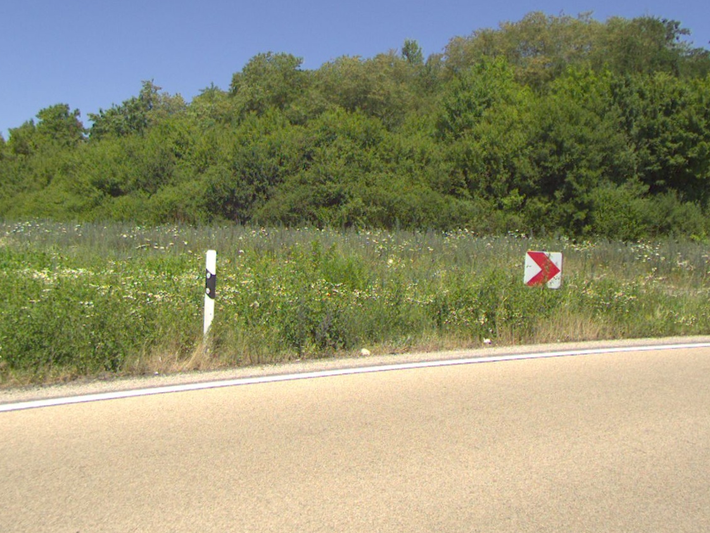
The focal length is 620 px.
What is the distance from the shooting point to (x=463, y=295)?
9076mm

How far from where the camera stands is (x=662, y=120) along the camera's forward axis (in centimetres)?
4144

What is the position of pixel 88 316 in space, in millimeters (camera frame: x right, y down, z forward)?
(-2687, 493, 6029)

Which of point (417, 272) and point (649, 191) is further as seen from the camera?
point (649, 191)

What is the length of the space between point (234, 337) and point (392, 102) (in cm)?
6536

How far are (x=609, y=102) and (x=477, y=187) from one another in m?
9.91

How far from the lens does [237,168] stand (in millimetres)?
46525

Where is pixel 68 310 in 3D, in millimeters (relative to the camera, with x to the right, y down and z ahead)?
(-2998, 457, 6229)

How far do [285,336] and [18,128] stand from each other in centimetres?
7410

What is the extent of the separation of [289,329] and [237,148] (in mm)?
45223

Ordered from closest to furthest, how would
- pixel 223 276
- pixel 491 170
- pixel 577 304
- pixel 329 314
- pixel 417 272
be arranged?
pixel 329 314
pixel 223 276
pixel 577 304
pixel 417 272
pixel 491 170

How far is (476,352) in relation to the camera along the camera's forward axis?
714 centimetres

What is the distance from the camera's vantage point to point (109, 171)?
51079 mm

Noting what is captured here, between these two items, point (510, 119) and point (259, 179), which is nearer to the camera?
point (510, 119)

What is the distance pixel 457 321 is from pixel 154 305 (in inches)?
166

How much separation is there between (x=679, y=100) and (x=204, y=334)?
4298cm

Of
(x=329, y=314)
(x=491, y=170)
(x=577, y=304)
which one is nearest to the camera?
(x=329, y=314)

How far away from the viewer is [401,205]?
42386 mm

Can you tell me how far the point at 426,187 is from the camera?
1696 inches

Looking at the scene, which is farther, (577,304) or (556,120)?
(556,120)

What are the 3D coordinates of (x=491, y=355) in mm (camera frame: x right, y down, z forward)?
(1426, 908, 7046)

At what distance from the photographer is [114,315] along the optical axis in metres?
5.95

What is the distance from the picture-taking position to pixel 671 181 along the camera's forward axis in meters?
44.3
